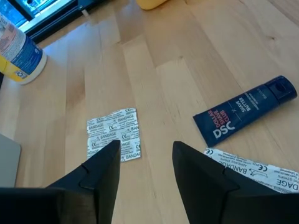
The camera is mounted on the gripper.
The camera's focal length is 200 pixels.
### Quick check: the tube @ (244, 116) wider than 1 centimeter?
yes

### Which one is less deep in the scene, the packet @ (113, 134) or the tube @ (244, 116)?
tube

